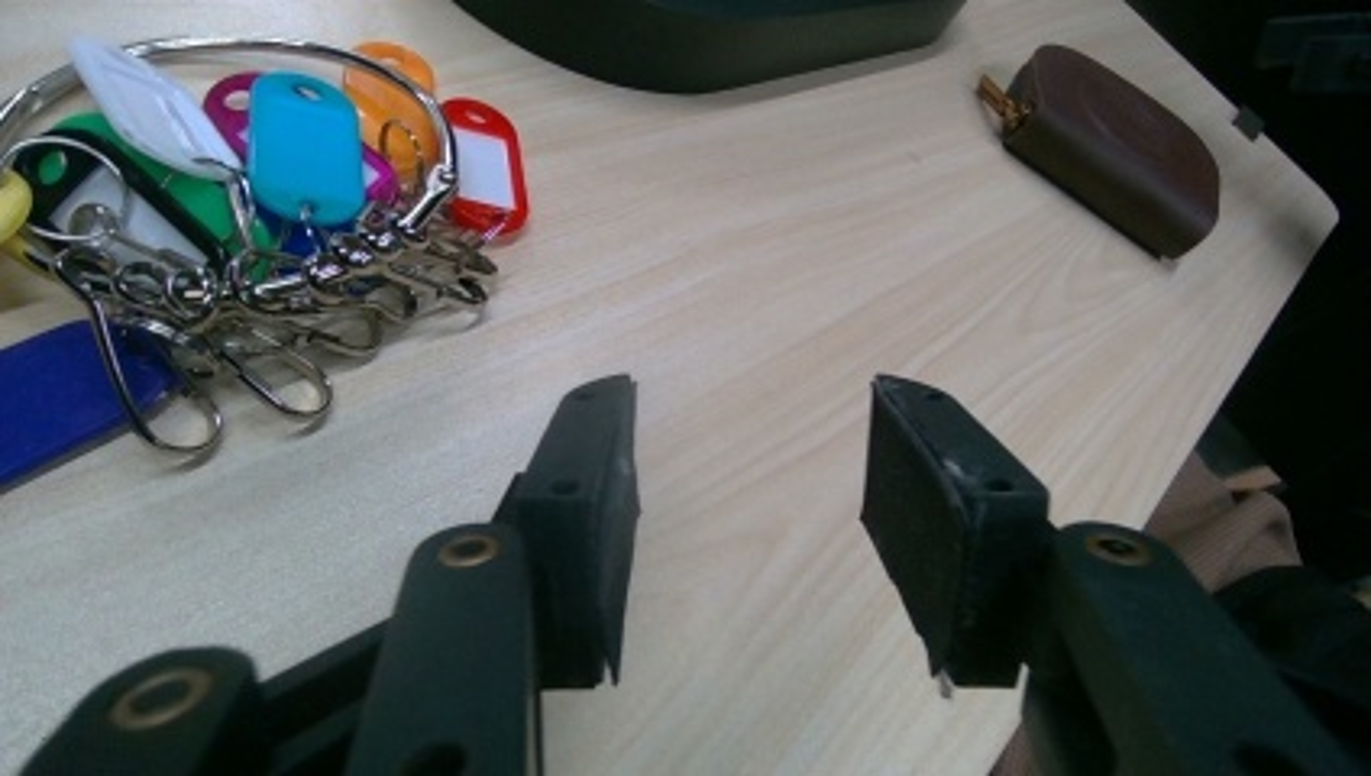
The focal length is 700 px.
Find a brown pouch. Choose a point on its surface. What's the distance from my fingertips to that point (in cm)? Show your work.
Where the fingertips would meet: at (749, 428), depth ≈ 11.2 cm
Brown pouch: at (1091, 134), depth ≈ 29.7 cm
Forward = object depth - fingertip depth = 29.7 - 11.2 = 18.5 cm
Right of the fingertips ≈ 16.4 cm
Down from the fingertips ≈ -11.5 cm
Straight-line distance = √(forward² + right² + down²) = √(18.5² + 16.4² + (-11.5)²) = 27.3 cm
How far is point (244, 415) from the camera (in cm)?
12.9
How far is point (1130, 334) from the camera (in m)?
0.276
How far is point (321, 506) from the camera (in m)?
0.127
